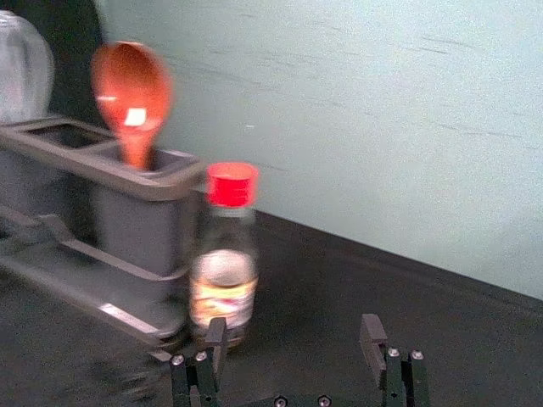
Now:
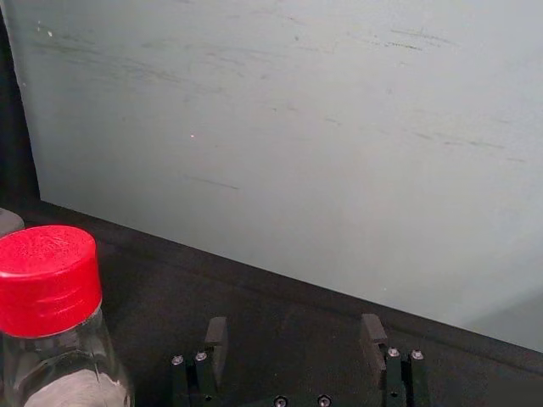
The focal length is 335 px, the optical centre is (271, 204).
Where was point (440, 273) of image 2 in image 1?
[462, 248]
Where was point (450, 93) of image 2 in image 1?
[472, 90]
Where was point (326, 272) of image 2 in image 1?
hidden
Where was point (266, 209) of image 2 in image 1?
[310, 189]
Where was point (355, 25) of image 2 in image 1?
[391, 34]
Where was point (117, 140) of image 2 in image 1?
[187, 129]
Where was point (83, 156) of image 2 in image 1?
[158, 142]
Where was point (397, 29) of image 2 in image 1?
[427, 36]
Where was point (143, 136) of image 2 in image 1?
[209, 126]
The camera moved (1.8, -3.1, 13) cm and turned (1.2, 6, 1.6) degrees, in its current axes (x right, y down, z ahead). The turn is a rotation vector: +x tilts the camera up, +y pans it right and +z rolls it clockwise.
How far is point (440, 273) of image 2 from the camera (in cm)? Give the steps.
Same point in image 1: (462, 248)
Lens distortion: small
Corrected for the turn = (462, 248) rotated by (-1.2, -6, -1.6) degrees = (420, 248)
Shift in y = 248 − 273 = -25 px
Pixels from centre = 248 − 204 = 44 px
Depth = (focal length × move down − pixels from centre × move ahead) ÷ shift = (335 × (-3.1) − 44 × 13) ÷ (-25) = (-1038.5 − 572) ÷ (-25) = -1610.5 ÷ (-25) = 64.4 cm
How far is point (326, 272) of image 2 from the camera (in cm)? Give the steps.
Same point in image 1: hidden, so can't triangulate
Estimated depth ≈ 72.0 cm
